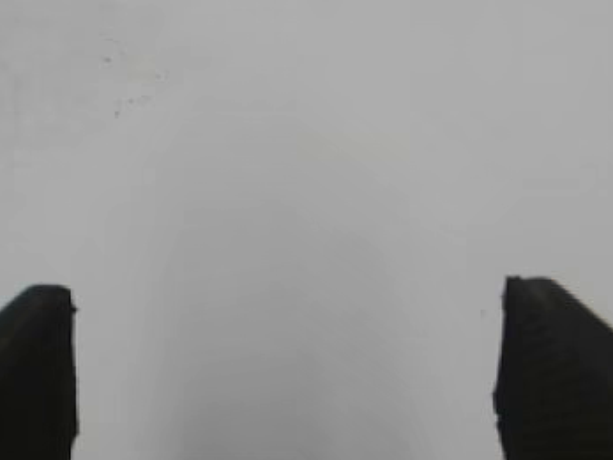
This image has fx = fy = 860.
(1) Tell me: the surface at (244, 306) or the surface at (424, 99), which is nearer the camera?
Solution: The surface at (244, 306)
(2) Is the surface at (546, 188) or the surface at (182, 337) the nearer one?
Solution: The surface at (182, 337)
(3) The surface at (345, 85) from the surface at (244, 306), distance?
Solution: About 14.8 cm
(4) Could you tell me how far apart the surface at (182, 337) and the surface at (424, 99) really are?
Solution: About 19.1 cm
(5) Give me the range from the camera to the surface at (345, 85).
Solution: About 47.5 cm
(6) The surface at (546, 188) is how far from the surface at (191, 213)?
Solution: About 18.3 cm
